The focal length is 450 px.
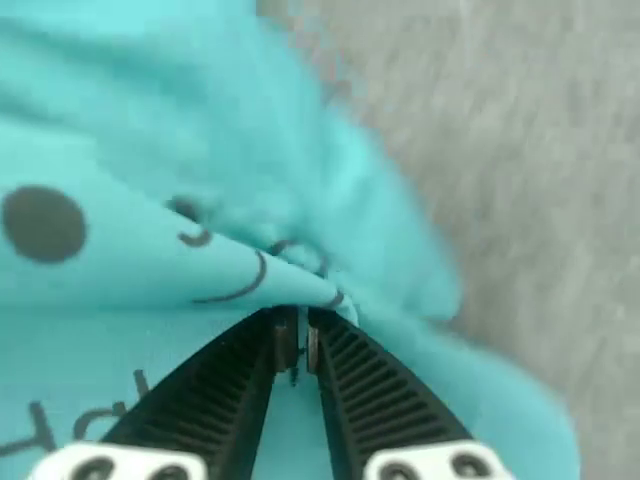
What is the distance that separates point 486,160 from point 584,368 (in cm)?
9.0

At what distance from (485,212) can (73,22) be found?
134 mm

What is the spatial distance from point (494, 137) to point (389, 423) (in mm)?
111

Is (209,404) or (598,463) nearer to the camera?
(209,404)

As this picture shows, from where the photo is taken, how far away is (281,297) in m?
0.125

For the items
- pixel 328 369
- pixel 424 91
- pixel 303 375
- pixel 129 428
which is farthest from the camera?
pixel 424 91

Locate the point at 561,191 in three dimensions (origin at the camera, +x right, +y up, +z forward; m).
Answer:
(0.086, 0.018, 0.167)

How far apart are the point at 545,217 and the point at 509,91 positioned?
0.047m

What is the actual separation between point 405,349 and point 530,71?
0.352 ft

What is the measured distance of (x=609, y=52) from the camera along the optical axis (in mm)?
170

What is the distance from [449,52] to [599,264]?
0.324 feet

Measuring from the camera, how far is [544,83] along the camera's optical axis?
162 millimetres

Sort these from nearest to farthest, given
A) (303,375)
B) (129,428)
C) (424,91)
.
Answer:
(129,428), (303,375), (424,91)

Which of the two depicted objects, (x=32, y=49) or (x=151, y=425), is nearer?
(x=151, y=425)

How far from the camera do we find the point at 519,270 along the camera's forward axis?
0.163 meters

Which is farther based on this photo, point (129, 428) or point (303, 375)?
point (303, 375)

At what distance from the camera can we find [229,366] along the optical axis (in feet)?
0.334

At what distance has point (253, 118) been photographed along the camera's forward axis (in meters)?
0.126

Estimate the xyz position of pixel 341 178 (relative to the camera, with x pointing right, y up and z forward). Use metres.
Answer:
(0.004, 0.018, 0.133)

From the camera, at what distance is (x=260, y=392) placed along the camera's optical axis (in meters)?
0.103

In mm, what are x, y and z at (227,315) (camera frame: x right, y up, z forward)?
(-29, -22, 130)

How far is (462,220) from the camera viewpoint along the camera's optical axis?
155 millimetres

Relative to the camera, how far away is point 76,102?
115 mm
